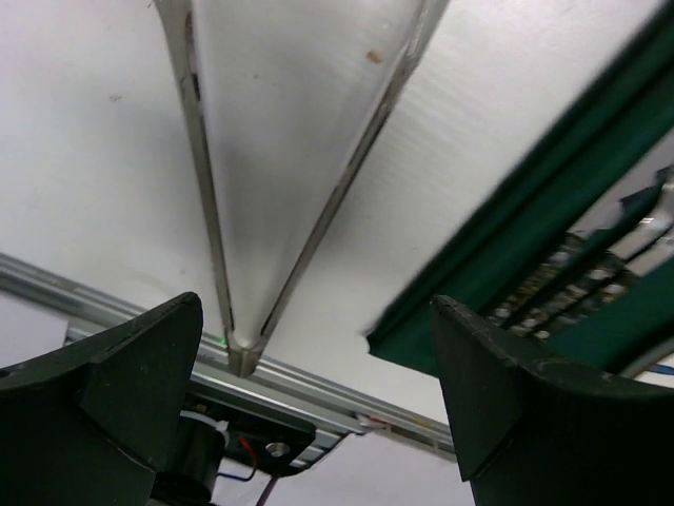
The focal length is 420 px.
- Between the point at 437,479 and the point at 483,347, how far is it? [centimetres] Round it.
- I'd say 36 centimetres.
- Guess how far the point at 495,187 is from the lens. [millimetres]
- I'd say 209 millimetres.
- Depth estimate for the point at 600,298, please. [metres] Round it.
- That's 0.22 metres.
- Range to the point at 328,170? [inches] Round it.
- About 8 inches from the camera.
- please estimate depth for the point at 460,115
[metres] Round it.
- Its depth is about 0.19 metres.
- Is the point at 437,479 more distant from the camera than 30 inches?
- nope
